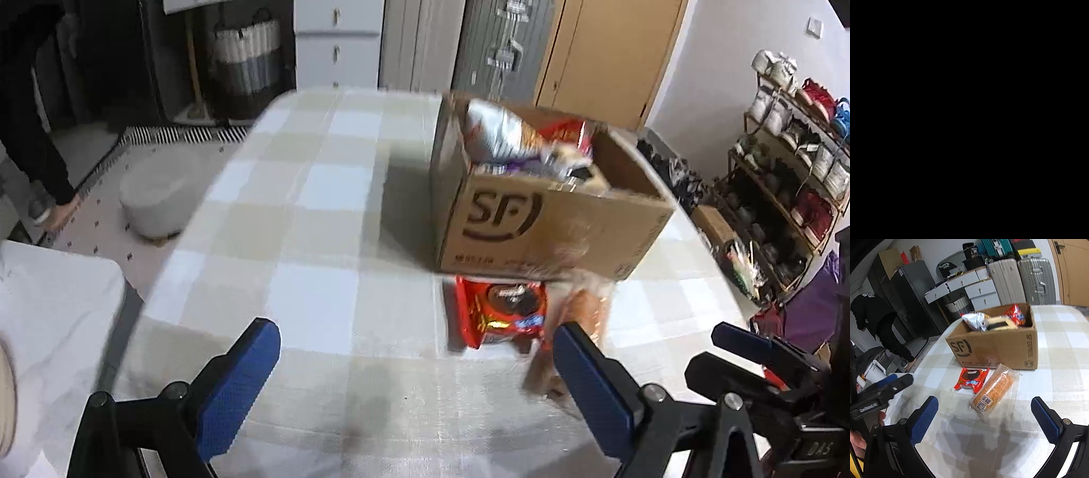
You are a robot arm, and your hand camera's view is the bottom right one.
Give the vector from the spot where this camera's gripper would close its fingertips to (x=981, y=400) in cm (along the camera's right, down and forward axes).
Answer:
(0.4, 3.7, 8.7)

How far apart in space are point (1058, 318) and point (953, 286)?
138.2 cm

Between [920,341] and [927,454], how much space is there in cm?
235.6

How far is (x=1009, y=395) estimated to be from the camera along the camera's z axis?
0.750 feet

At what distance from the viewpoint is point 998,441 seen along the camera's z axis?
6.54 inches

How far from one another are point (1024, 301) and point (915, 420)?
4.889 feet

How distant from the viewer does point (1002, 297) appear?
1233 millimetres

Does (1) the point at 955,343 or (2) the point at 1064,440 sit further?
(1) the point at 955,343

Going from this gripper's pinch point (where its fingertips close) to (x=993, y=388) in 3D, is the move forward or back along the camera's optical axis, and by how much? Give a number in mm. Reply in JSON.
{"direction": "forward", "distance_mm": 91}

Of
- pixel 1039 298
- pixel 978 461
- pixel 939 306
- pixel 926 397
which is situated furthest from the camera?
pixel 939 306

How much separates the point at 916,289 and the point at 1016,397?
2.08 metres

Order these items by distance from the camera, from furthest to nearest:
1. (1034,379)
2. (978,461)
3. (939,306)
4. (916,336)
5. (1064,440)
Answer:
1. (916,336)
2. (939,306)
3. (1034,379)
4. (978,461)
5. (1064,440)

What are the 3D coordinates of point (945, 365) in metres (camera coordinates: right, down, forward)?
(-0.089, 0.025, 0.412)

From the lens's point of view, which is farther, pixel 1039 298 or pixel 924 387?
pixel 1039 298

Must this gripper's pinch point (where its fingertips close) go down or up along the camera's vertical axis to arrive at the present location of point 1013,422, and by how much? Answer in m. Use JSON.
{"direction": "down", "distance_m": 0.079}

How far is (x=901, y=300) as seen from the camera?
1.72 metres

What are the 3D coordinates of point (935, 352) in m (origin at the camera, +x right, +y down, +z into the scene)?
(-0.165, -0.032, 0.523)

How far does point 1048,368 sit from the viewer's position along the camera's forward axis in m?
0.22

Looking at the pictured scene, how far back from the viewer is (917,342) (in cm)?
232.3

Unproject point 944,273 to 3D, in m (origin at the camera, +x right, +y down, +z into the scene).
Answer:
(-0.480, -1.456, 1.489)

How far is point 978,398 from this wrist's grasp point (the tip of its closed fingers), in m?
0.10

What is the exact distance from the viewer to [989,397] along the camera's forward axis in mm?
208

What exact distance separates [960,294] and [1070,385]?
5.717 ft

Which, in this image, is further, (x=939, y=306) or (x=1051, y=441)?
(x=939, y=306)

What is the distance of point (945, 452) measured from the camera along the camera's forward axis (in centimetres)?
18.8

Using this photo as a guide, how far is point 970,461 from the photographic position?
0.15m

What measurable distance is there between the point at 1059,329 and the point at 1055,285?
1712mm
